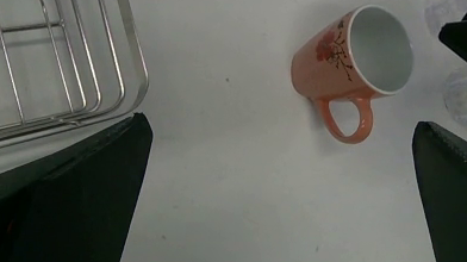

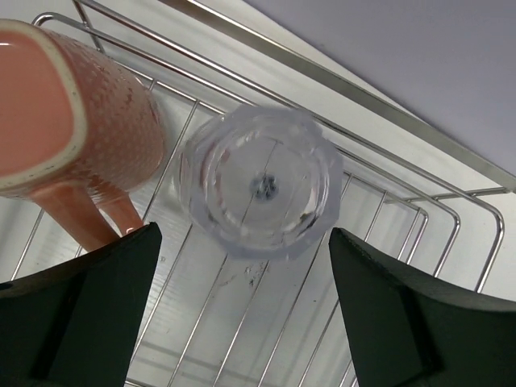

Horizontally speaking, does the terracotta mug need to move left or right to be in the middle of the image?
right
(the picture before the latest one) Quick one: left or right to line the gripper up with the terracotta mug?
right
